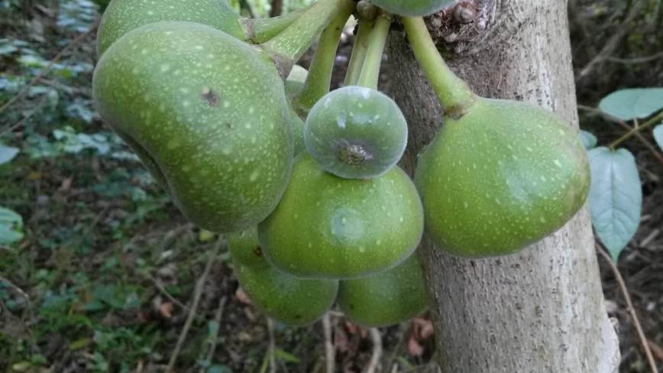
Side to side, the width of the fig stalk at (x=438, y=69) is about 0.6 centimetres.
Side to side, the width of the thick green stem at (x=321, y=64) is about 0.7 centimetres.
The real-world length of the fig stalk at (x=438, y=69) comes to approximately 3.2 centimetres.
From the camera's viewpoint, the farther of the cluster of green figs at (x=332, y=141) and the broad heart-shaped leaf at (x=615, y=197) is the broad heart-shaped leaf.
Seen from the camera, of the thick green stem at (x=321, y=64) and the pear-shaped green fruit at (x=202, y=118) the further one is the thick green stem.
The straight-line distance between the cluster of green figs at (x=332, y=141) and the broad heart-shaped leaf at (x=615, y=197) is 19.0 centimetres.
